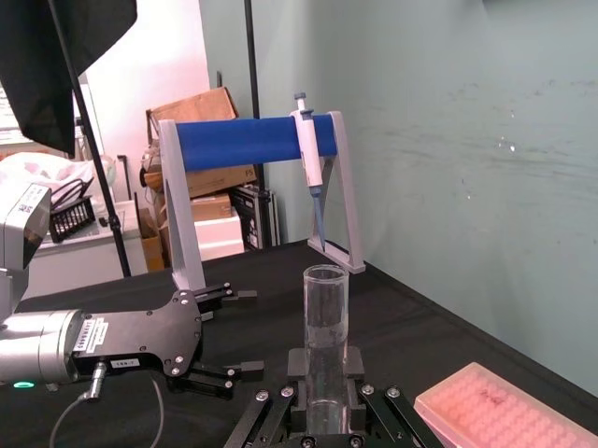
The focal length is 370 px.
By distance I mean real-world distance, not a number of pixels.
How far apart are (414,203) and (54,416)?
0.830 meters

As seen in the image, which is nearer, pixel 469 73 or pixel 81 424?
pixel 81 424

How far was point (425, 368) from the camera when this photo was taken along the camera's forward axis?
417 millimetres

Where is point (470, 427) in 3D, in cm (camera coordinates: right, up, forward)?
(12.9, -15.2, 28.0)

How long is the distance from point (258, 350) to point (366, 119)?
78.8 centimetres

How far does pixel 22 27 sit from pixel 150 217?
1.531m

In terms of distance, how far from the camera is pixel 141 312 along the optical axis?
0.319m

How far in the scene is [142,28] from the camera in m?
2.246

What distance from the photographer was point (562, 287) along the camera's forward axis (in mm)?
654

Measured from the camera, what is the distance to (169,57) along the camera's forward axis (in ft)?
7.699

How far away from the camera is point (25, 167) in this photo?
1.196 meters

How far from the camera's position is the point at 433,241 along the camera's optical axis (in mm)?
916

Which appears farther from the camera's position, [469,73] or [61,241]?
[61,241]

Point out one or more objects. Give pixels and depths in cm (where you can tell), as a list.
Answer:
- test tube [325, 335]
- blue pipette stand [252, 141]: 55.8 cm

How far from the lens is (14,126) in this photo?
218.0cm

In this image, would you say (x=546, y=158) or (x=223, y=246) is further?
(x=223, y=246)

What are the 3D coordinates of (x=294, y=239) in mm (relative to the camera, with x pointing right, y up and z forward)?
(-36, -43, 1683)

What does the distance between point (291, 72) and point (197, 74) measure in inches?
51.90
